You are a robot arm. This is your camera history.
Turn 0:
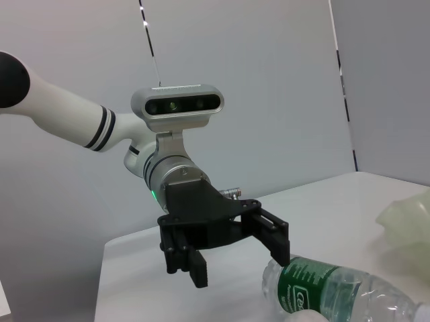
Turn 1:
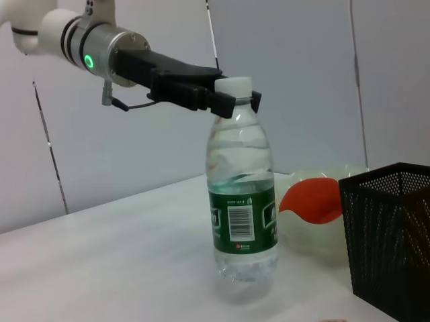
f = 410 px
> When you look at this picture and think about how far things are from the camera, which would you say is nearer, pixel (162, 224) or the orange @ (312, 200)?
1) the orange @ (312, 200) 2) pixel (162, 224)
1
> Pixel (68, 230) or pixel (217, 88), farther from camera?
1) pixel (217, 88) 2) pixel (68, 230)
2
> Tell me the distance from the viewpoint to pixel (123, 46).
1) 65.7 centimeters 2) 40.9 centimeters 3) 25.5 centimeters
2
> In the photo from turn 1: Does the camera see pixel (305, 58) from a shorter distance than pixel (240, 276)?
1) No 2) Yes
1
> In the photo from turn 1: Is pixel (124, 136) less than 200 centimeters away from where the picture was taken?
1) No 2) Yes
2
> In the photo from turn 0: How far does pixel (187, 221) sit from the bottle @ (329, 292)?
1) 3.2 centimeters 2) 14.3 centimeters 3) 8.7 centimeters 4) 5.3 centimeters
2
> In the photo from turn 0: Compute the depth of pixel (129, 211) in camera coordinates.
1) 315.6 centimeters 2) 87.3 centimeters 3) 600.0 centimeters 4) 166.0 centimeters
2
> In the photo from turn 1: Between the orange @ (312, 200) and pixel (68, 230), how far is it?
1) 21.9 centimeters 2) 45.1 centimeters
2
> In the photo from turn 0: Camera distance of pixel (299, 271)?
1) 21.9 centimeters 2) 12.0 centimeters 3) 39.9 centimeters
3
